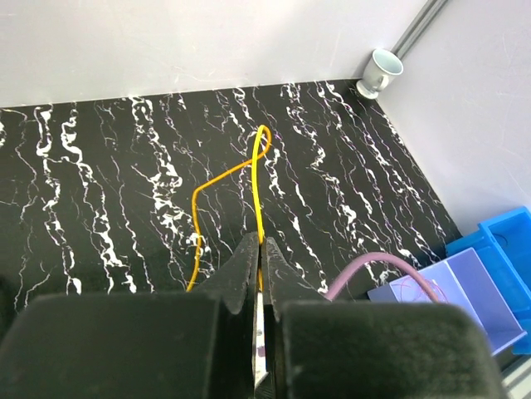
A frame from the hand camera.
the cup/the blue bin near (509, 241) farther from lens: the cup
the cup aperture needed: 7 cm
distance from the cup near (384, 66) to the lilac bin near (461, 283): 54 cm
